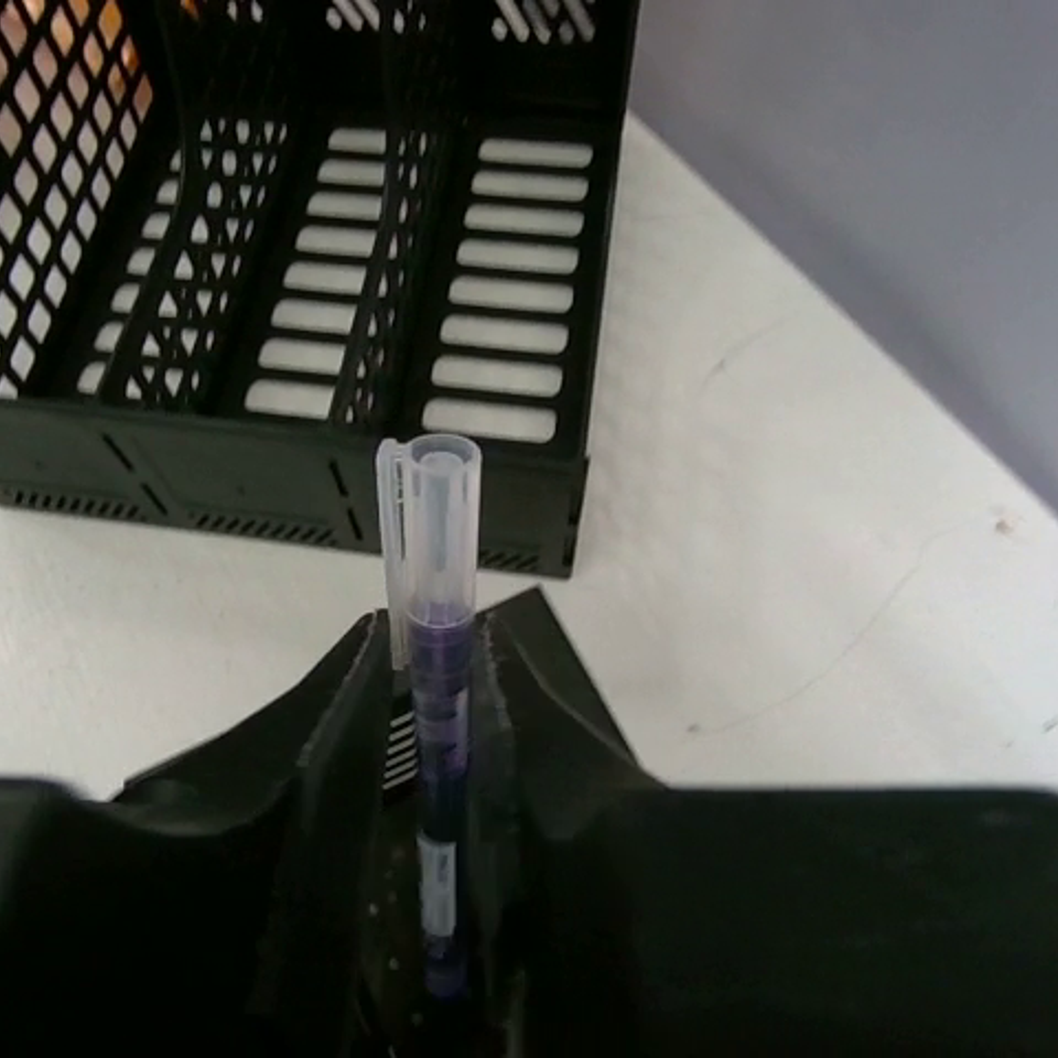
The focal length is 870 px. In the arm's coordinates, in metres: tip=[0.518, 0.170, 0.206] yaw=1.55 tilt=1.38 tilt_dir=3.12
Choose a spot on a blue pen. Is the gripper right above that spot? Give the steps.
Blue pen: pixel (430, 474)
Where the gripper would land: (431, 637)
Error right in the image ≈ 0.001 m
Error up in the image ≈ 0.011 m
Image right, in the arm's axes = (cos(yaw), sin(yaw)) = (cos(1.55), sin(1.55)) = (0.021, 1.000)
Image up, in the arm's axes = (-sin(yaw), cos(yaw)) = (-1.000, 0.021)
Move = error right × image right + error up × image up = 0.001 × (0.021, 1.000) + 0.011 × (-1.000, 0.021) = (-0.011, 0.001) m
Goal = tip + move = (0.518, 0.170) + (-0.011, 0.001) = (0.507, 0.171) m
Length of the move = √((-0.011)² + 0.001²) = 0.011 m
Lined up (within 0.02 m)? 0.011 < 0.02, so yes
